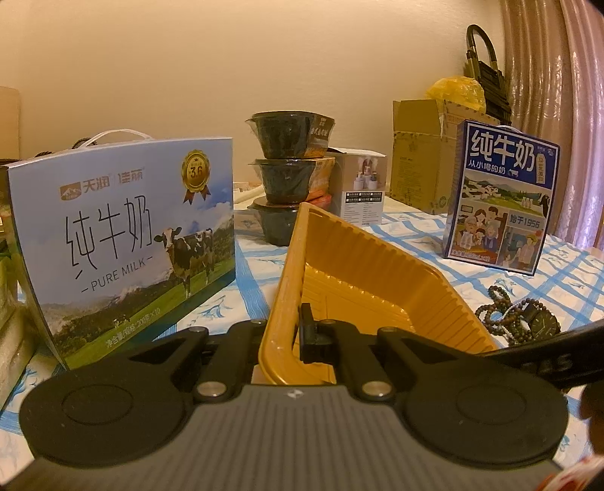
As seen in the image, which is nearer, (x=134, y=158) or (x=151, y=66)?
(x=134, y=158)

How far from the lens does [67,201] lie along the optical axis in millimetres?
158

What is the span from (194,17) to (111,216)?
1.155 metres

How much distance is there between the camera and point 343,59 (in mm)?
1126

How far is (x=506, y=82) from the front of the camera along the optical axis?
1418 mm

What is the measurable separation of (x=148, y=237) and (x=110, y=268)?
0.051 m

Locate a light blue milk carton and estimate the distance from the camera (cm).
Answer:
(125, 242), 21.9 cm

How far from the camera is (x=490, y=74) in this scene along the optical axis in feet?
4.378

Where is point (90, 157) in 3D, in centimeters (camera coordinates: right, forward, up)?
(-15.9, 17.0, 6.3)

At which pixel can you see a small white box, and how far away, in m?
(362, 189), 0.644 m

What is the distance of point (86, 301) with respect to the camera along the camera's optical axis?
0.603ft

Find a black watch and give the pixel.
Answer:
(544, 325)

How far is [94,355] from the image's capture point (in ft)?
0.626

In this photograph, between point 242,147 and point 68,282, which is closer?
point 68,282

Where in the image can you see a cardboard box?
[419, 159]

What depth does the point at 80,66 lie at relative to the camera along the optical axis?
747 millimetres

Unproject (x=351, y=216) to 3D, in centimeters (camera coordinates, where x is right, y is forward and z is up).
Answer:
(13.4, 65.4, 5.0)

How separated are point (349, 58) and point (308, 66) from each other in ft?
0.721

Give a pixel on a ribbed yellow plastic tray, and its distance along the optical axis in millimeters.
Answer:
(378,287), 339 millimeters

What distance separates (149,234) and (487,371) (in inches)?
10.65

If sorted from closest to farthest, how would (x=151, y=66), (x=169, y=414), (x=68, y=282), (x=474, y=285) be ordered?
(x=169, y=414), (x=68, y=282), (x=474, y=285), (x=151, y=66)

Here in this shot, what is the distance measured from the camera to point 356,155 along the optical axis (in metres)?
0.611
